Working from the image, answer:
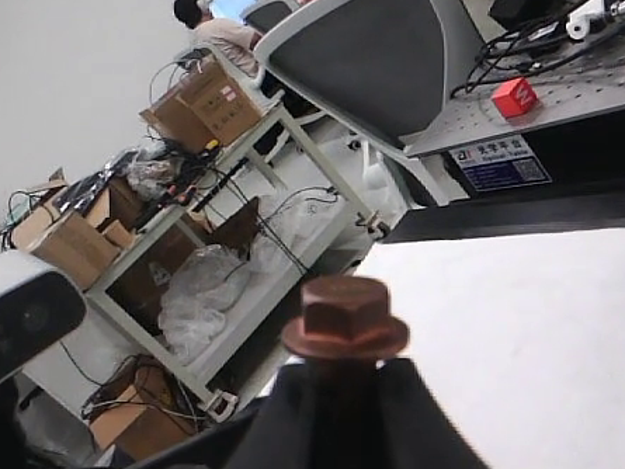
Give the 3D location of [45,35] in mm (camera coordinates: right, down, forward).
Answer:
(-1393, -1042, 3698)

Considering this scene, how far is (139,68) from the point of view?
392.1 cm

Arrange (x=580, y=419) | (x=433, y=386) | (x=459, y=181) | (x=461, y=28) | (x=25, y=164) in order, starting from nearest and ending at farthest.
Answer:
(x=580, y=419) → (x=433, y=386) → (x=459, y=181) → (x=461, y=28) → (x=25, y=164)

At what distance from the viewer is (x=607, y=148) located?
2.233ft

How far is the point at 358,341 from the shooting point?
10.4 centimetres

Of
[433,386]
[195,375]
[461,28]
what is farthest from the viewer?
[195,375]

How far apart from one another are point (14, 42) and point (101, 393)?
2.117 m

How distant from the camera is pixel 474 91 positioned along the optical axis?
38.03 inches

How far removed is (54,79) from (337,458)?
12.892 feet

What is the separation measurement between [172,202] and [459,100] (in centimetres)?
163.0

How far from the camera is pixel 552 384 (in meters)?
0.499

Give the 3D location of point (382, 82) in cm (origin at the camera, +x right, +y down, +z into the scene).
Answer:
(14.2, -30.7, 138.2)

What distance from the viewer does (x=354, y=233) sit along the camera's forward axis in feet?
9.178

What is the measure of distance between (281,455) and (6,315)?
0.129 meters

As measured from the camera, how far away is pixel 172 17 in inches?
158.89

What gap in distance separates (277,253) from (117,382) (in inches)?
29.39

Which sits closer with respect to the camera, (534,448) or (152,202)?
(534,448)

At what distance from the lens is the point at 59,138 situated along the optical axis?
12.114 feet

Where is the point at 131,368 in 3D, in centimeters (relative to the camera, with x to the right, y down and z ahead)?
(-62.1, 46.2, 241.9)

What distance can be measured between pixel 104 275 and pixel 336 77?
3.697 ft

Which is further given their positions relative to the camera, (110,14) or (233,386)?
(110,14)

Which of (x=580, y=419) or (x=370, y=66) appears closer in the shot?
(x=580, y=419)

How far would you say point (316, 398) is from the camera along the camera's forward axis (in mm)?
103
